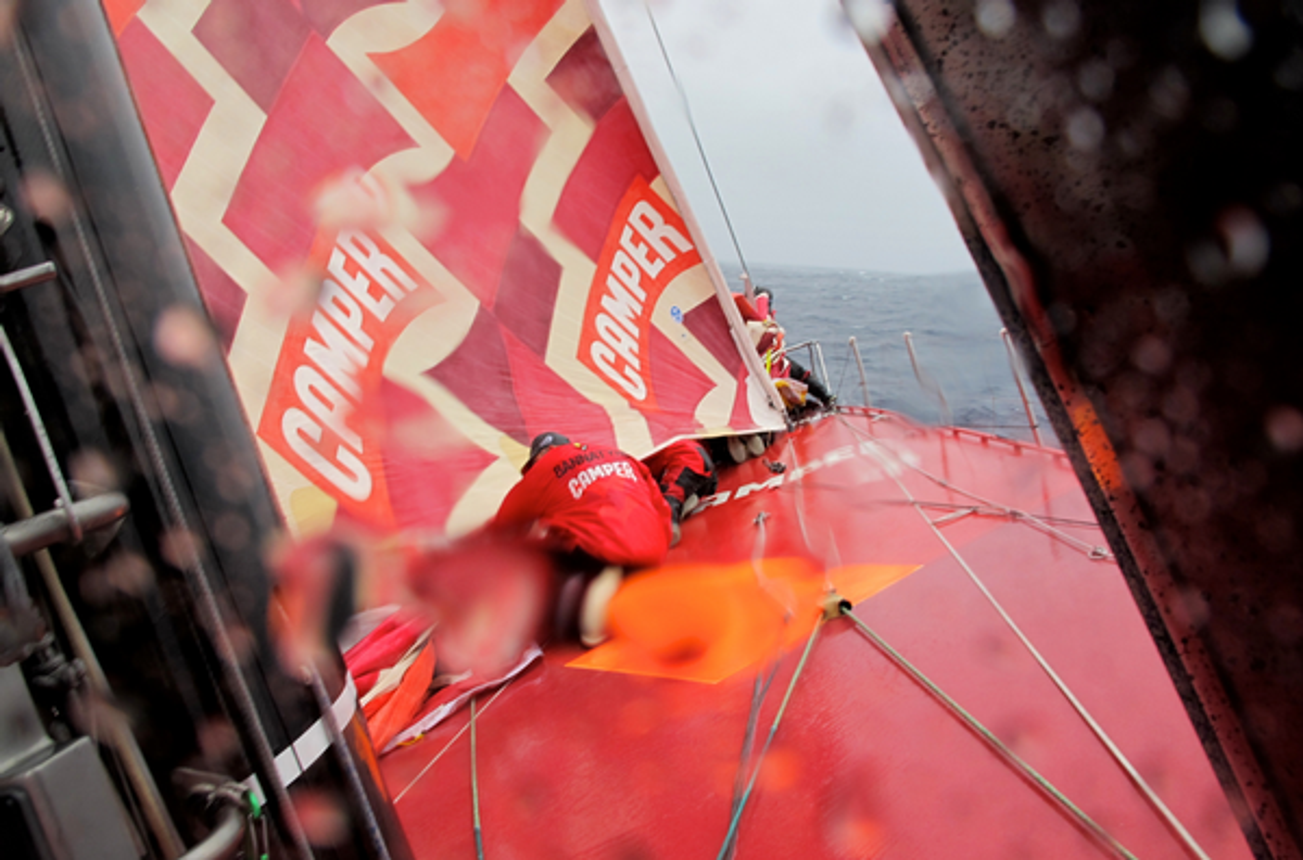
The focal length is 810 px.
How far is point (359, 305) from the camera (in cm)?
414.0
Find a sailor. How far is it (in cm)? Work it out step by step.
Position in the image: (587, 522)
Endpoints: (557, 433), (604, 637)
Size in pixels = sqrt((604 - 557)^2 + (637 - 433)^2) = 209 px
Actual size: about 85.0 cm
Distance from the camera = focal length * actual size / size in pixels = 810 * 85.0 / 209 = 329.4 cm
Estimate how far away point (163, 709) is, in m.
1.159
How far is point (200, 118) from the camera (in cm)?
382.5
